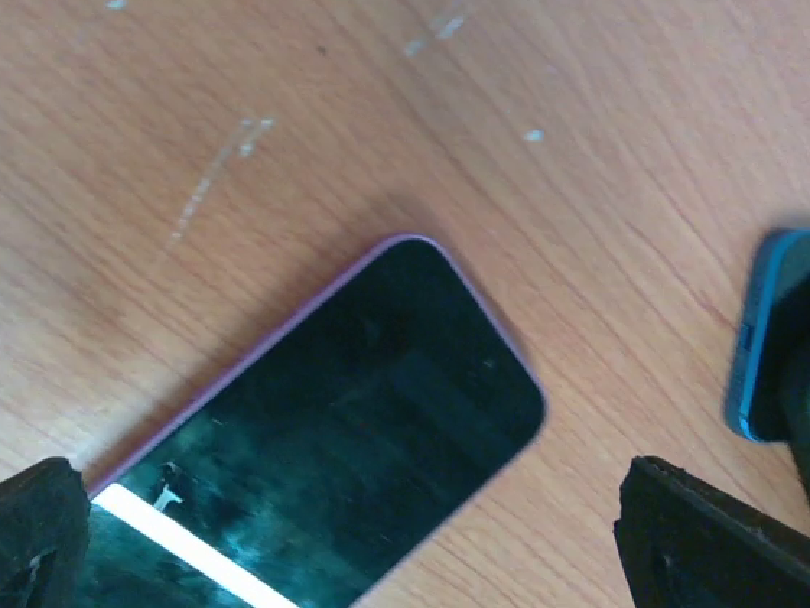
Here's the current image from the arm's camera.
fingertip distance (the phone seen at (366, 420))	2in
